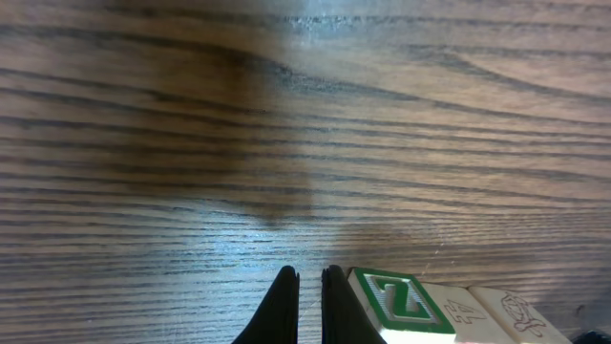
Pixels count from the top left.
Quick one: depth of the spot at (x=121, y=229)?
3.9 in
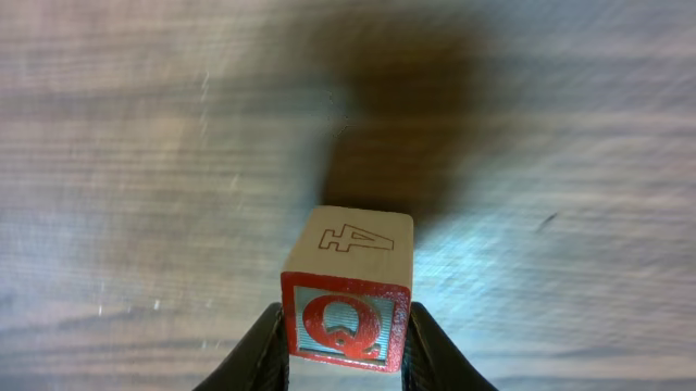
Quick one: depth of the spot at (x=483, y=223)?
4.1 in
